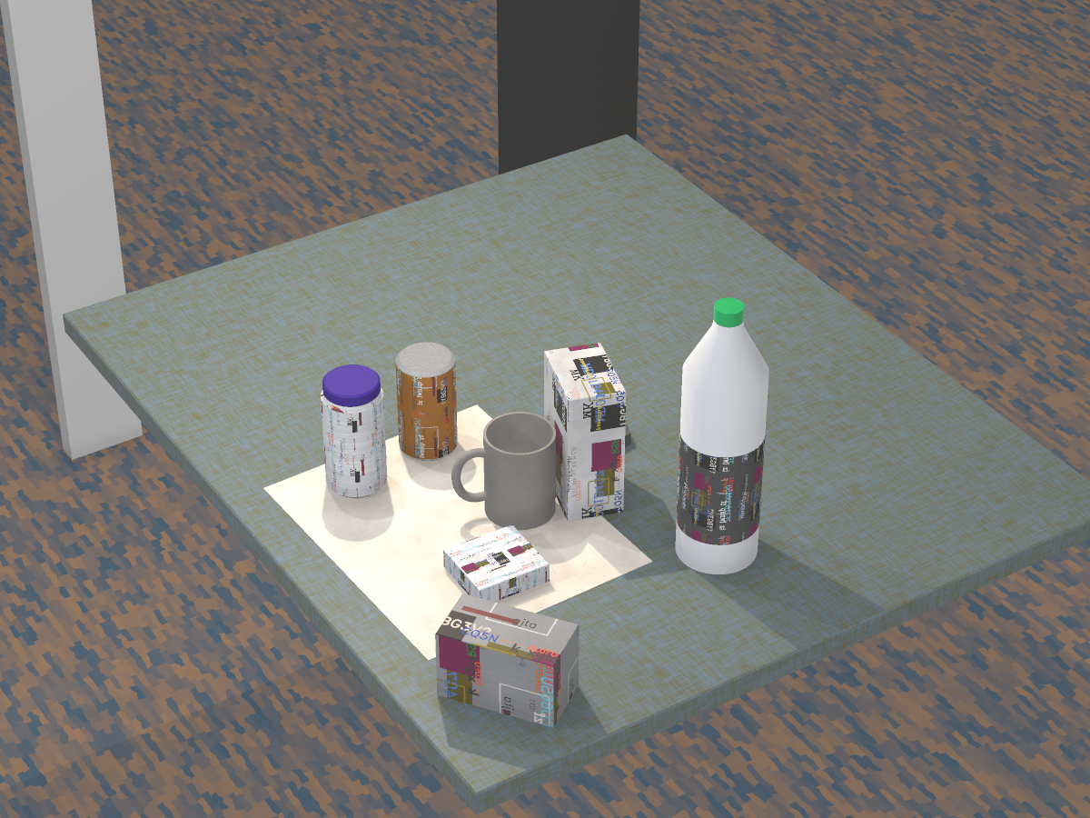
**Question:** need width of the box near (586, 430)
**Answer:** 0.07 meters

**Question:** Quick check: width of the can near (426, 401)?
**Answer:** 0.07 meters

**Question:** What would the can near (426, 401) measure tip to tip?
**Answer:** 0.13 meters

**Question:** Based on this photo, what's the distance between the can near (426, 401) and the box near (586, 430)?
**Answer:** 0.20 meters

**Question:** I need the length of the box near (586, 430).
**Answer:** 0.19 meters

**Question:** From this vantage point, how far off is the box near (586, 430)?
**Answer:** 2.61 meters

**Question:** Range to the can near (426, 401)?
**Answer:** 2.71 meters

